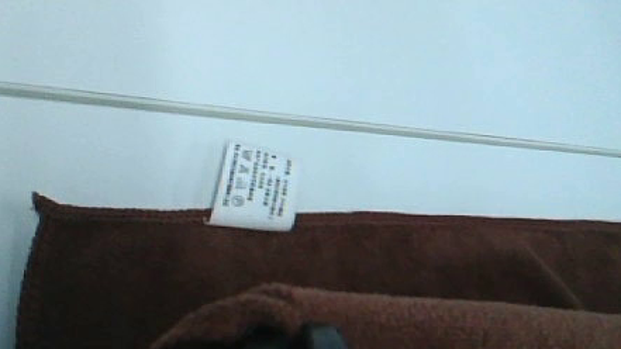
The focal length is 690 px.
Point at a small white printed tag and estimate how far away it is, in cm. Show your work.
Location: (252, 186)
Edges: (217, 182), (295, 198)
Apparent size = sqrt((295 - 217)**2 + (198 - 182)**2) = 80 px
Real size ~ 2.8 cm
Depth = focal length * real size / apparent size = 690 * 2.8 / 80 = 24.1 cm
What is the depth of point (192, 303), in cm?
20.6
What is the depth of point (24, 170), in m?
0.20
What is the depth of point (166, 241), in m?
0.21
